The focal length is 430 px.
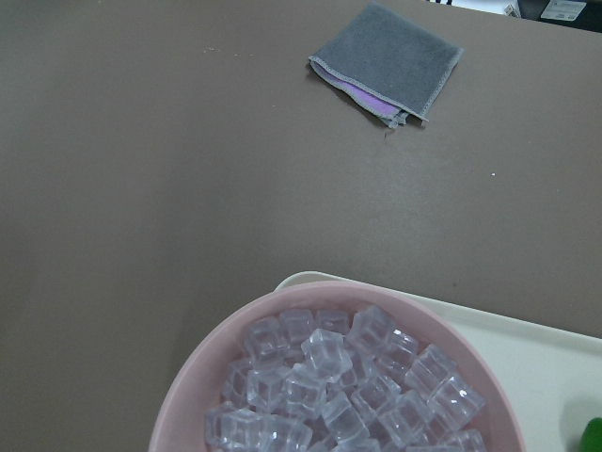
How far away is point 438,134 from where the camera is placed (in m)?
0.44

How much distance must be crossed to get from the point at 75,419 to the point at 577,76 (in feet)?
1.91

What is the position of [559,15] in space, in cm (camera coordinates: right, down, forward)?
(36.2, -29.4, 60.9)

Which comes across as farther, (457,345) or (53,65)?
(53,65)

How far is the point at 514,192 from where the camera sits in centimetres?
41.3

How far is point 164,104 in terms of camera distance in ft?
1.43

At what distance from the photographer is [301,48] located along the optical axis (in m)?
0.47

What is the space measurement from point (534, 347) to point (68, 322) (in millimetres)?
375

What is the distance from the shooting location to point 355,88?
1.464 ft

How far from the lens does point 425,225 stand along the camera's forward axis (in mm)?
395

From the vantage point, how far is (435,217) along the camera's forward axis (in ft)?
1.31

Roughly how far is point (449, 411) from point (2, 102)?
1.573ft

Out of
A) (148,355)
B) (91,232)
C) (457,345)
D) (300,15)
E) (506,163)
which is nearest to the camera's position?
(457,345)

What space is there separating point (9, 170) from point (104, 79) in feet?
0.42

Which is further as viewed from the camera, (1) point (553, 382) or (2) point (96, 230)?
(2) point (96, 230)

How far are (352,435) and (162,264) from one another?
20.6 centimetres

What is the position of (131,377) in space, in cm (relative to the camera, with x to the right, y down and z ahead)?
(-13.0, 11.6, 33.1)

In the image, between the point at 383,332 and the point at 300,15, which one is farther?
the point at 300,15

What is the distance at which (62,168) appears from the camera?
401 millimetres

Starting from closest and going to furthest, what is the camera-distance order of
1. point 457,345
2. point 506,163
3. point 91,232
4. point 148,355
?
point 457,345, point 148,355, point 91,232, point 506,163

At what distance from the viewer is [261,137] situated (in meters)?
0.43

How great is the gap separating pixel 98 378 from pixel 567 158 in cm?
46.8

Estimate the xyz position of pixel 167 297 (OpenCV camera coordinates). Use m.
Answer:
(-0.110, 0.060, 0.358)
